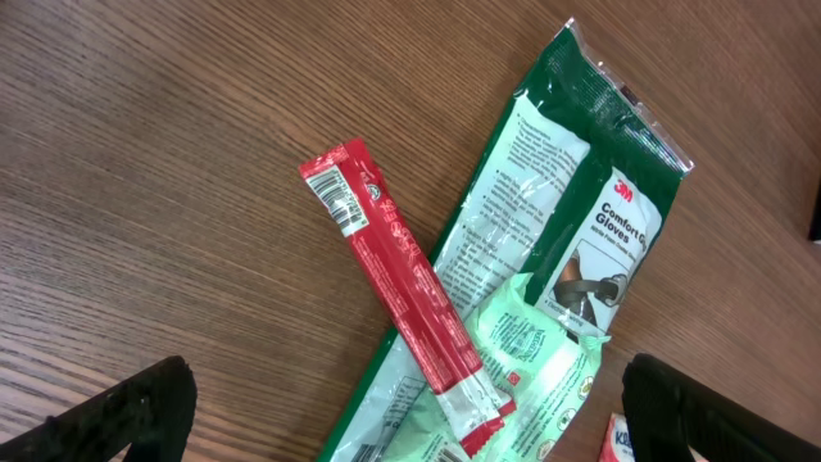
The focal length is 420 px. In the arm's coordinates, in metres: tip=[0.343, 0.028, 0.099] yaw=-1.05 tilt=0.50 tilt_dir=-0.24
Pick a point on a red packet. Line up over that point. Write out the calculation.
Red packet: pixel (400, 298)
Going straight down, the gripper lands at: (326, 279)
Gap right in the picture ≈ 0.029 m
Gap up in the picture ≈ -0.005 m
Picture right, in the arm's axes = (cos(yaw), sin(yaw)) = (cos(-1.05), sin(-1.05)) = (0.498, -0.867)
Picture up, in the arm's axes = (-sin(yaw), cos(yaw)) = (0.867, 0.498)
Move = gap right × picture right + gap up × picture up = 0.029 × (0.498, -0.867) + (-0.005) × (0.867, 0.498) = (0.010, -0.028) m
New position = tip + move = (0.343, 0.028) + (0.010, -0.028) = (0.353, 0.000) m
Distance to move = √(0.010² + (-0.028)²) = 0.030 m
Lined up to begin with (within 0.02 m)? 0.030 ≥ 0.02, so no
